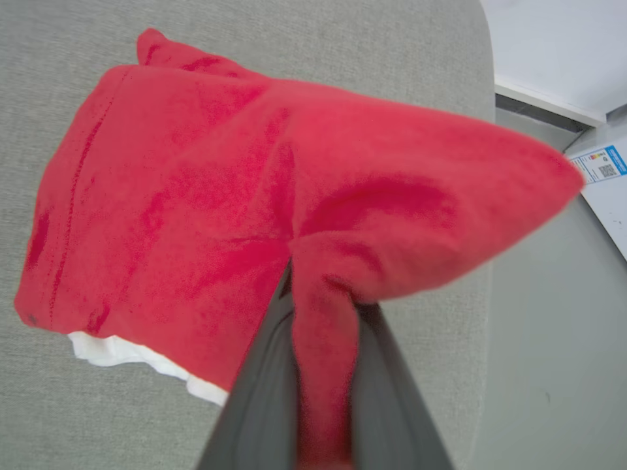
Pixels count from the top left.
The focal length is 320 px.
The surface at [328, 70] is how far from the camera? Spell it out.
twenty-three centimetres
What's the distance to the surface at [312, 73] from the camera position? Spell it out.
twenty-two centimetres
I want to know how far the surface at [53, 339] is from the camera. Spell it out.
seventeen centimetres
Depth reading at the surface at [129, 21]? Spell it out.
twenty centimetres
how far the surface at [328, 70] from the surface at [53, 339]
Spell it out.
twenty-four centimetres
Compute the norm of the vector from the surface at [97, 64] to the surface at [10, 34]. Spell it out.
five centimetres
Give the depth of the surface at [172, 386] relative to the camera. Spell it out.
eighteen centimetres
